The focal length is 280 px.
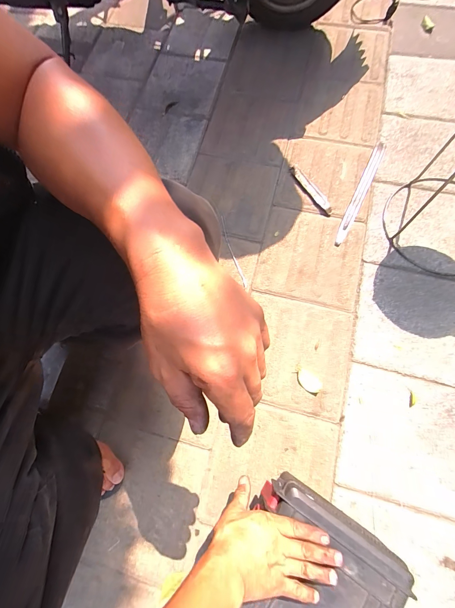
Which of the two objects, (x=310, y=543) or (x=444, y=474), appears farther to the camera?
(x=444, y=474)

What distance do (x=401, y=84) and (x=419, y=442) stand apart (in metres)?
0.991

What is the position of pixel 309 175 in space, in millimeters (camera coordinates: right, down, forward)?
(229, -356, 768)

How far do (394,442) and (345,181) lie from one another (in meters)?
0.639

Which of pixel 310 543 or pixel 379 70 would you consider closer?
pixel 310 543

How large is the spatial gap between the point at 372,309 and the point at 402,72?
0.767 m

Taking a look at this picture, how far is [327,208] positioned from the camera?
0.727 metres

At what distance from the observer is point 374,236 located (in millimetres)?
695

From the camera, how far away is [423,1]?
35.96 inches

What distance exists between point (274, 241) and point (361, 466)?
53.5 centimetres

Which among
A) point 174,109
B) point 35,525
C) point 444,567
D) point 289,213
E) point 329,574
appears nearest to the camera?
point 35,525

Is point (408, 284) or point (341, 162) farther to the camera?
point (341, 162)

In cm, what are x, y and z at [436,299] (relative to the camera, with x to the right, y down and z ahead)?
(48.1, -1.0, 63.6)

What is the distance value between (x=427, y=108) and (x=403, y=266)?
51.5 cm

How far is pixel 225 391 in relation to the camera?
0.613 feet

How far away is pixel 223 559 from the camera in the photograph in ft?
1.159

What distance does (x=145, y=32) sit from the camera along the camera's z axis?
96.5 cm

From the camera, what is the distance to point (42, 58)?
0.235 m

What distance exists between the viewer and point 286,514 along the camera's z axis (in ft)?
1.433

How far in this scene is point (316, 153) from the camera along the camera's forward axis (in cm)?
78.8

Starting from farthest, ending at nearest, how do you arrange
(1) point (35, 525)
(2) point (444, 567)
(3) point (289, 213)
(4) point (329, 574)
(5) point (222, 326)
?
(3) point (289, 213) > (2) point (444, 567) > (4) point (329, 574) > (1) point (35, 525) > (5) point (222, 326)

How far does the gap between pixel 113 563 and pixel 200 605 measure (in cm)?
35.6

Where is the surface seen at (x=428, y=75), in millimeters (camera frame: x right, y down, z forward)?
(599, -678, 822)
